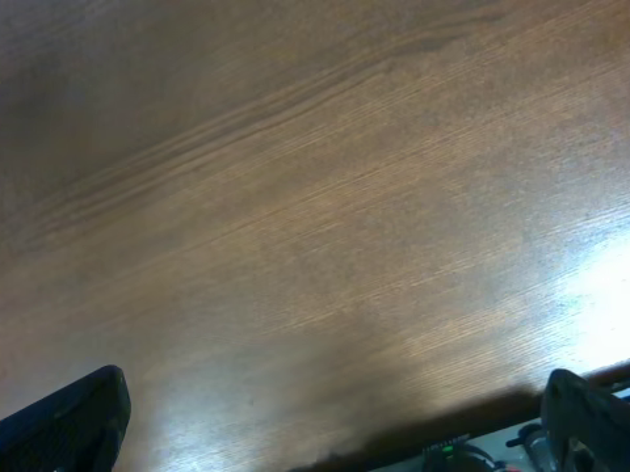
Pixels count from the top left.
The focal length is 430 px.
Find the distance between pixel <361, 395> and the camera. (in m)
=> 0.399 metres
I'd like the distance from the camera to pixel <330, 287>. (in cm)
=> 39.5 centimetres
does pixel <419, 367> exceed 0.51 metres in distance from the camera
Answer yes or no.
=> No
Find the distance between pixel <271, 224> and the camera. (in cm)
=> 40.0 centimetres
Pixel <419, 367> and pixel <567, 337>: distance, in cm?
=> 13.0 centimetres
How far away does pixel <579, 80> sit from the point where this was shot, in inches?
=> 13.2 inches
